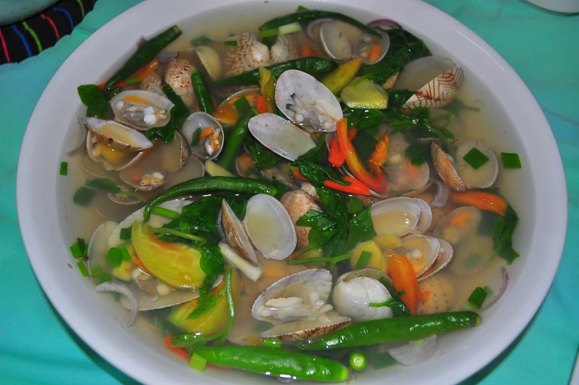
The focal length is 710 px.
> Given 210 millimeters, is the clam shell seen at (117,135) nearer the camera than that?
no
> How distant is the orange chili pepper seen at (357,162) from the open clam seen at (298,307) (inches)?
3.4 inches
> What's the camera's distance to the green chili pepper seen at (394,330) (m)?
0.342 meters
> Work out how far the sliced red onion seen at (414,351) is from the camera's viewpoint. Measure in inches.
13.6 inches
